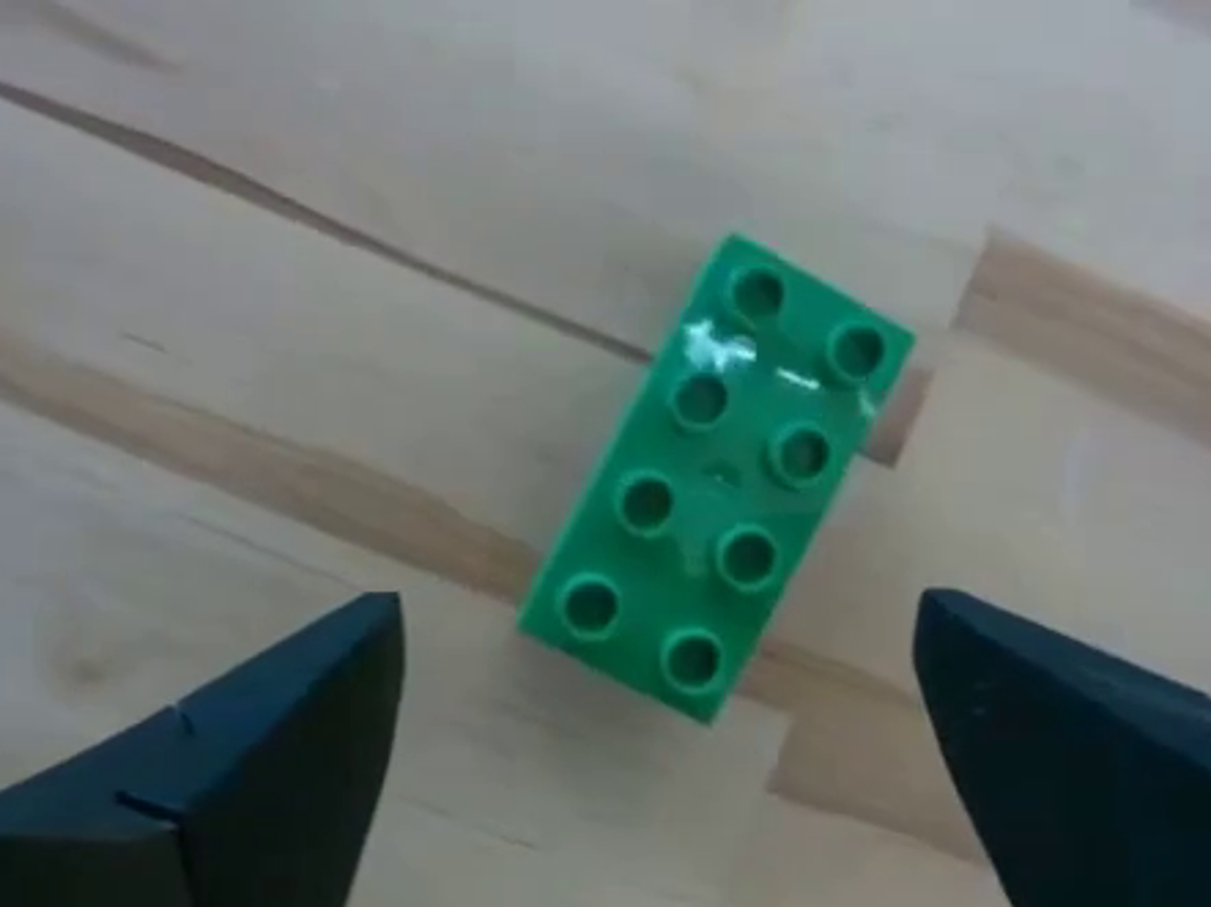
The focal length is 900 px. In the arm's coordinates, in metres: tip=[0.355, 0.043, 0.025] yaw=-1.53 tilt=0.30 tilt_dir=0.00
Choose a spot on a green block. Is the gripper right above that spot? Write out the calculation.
Green block: at (719, 480)
Going straight down, the gripper lands at: (674, 614)
Offset right in the image ≈ 0.007 m
Offset up in the image ≈ 0.019 m
Image right, in the arm's axes = (cos(yaw), sin(yaw)) = (cos(-1.53), sin(-1.53)) = (0.041, -0.999)
Image up, in the arm's axes = (-sin(yaw), cos(yaw)) = (0.999, 0.041)
Move = offset right * image right + offset up * image up = 0.007 * (0.041, -0.999) + 0.019 * (0.999, 0.041) = (0.019, -0.006) m
New position = tip + move = (0.355, 0.043) + (0.019, -0.006) = (0.374, 0.037) m
Length of the move = sqrt(0.019^2 + (-0.006)^2) = 0.01992 m
Lined up (within 0.02 m)? 0.01992 < 0.02, so yes
